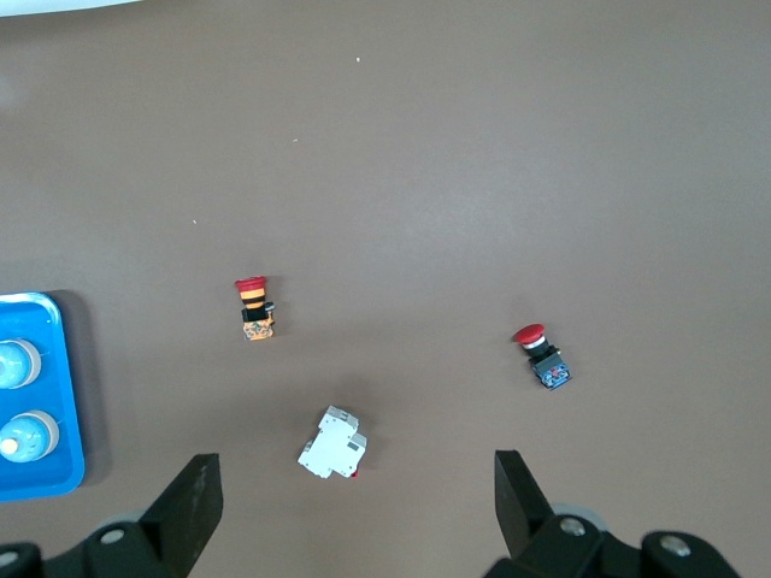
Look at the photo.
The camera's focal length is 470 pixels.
In the image, the sideways direction toward the white circuit breaker at (335, 443) for the gripper is left.
The red-and-orange pushbutton at (255, 310) is the target; the vertical direction the white circuit breaker at (335, 443) needs to travel in the image is up.
In the image, the sideways direction toward the red-and-orange pushbutton at (255, 310) for the gripper is left.
